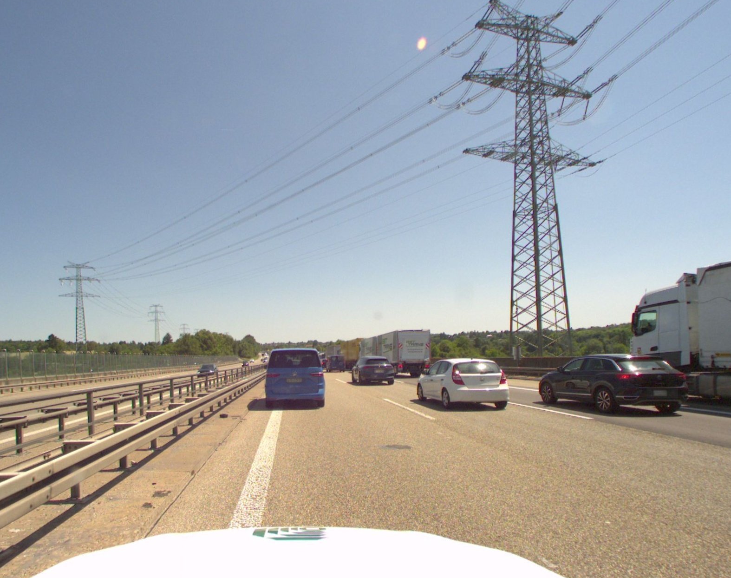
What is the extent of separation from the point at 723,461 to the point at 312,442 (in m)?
5.92

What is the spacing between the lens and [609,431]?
966 cm

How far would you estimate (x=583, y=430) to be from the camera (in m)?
9.77

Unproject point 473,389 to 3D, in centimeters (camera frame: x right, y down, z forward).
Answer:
(289, 278, 1298)

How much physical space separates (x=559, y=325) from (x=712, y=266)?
66.2 m

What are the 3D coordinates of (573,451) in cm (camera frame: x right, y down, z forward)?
(319, 256, 751)

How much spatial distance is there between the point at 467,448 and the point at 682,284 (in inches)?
480

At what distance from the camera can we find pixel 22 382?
33.9 meters

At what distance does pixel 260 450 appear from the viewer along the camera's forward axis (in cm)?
696

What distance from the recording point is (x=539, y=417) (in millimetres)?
11748

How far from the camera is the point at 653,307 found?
17.1m

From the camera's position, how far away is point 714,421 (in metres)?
11.1

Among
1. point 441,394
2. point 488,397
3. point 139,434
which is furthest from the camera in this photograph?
point 441,394

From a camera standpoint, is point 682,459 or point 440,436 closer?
point 682,459

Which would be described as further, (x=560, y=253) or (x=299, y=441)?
(x=560, y=253)

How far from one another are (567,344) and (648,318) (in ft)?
214

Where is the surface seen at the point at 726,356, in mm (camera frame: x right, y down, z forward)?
(9777, 1993, 14467)

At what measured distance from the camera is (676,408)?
12.7 m

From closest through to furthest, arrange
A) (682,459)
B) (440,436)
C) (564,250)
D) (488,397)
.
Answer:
(682,459) < (440,436) < (488,397) < (564,250)

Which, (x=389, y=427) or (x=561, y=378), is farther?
(x=561, y=378)

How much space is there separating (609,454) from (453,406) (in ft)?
20.0

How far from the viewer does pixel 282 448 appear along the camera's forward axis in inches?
283

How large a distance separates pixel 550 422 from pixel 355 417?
4.43 metres
